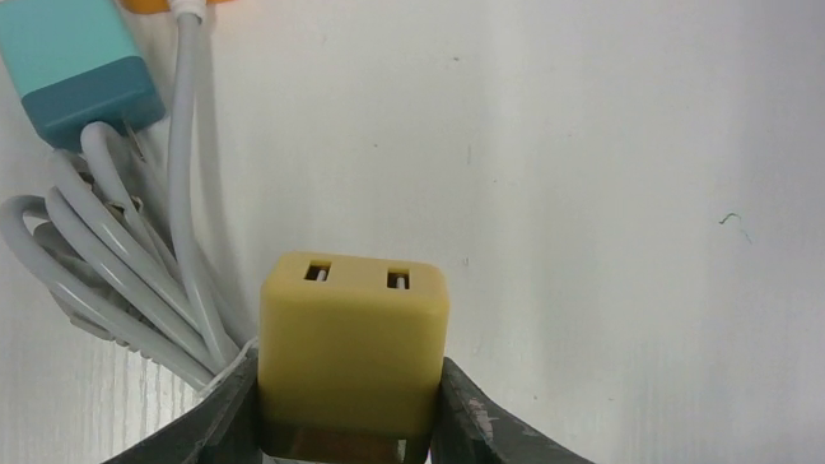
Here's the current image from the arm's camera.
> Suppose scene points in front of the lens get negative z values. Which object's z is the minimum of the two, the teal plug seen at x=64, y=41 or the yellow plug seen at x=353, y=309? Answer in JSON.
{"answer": "the teal plug"}
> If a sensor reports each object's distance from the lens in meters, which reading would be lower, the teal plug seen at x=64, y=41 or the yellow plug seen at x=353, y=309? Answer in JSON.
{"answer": "the yellow plug"}
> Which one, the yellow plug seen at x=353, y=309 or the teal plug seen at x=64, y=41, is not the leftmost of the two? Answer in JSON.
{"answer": "the yellow plug"}
